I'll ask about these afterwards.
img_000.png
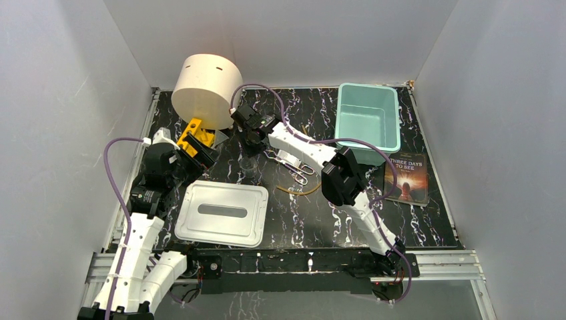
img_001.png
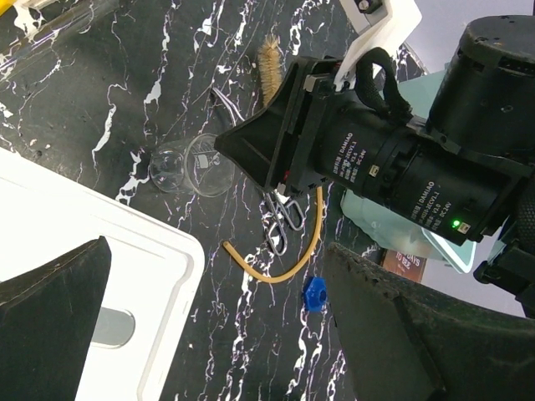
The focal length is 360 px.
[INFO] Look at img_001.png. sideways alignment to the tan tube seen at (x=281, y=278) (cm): right by 8.7
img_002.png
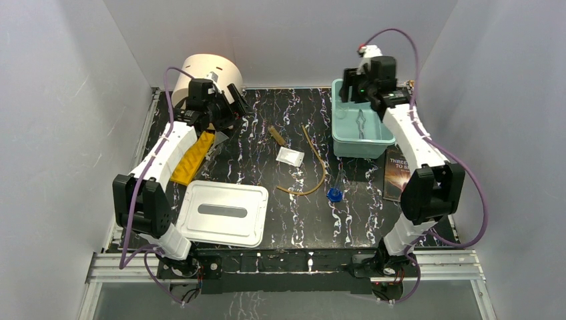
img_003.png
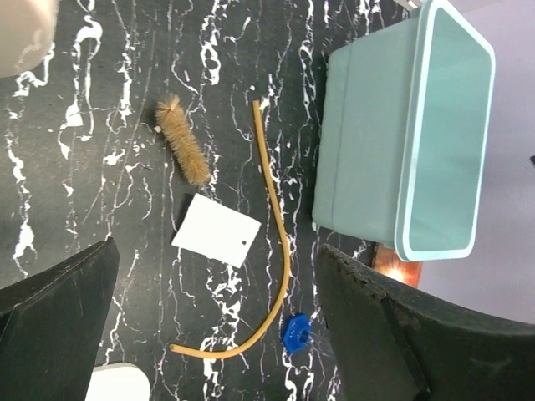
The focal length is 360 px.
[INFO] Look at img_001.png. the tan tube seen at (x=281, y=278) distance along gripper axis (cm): 15.6
